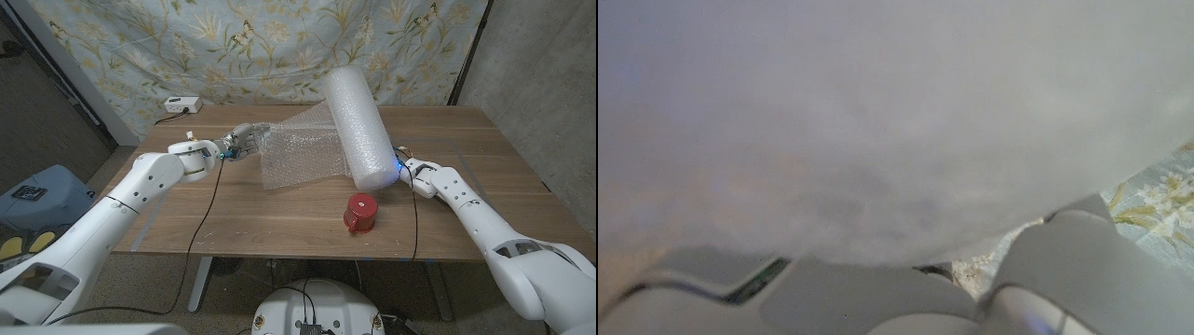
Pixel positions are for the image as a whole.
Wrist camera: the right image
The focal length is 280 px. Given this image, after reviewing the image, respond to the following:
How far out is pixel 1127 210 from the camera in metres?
0.376

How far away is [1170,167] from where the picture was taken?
36.3 centimetres

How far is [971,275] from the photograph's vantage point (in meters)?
0.450

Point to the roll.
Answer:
[882,101]

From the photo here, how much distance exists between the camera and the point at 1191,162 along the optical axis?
1.156 feet

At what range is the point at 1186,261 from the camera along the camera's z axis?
1.079 feet
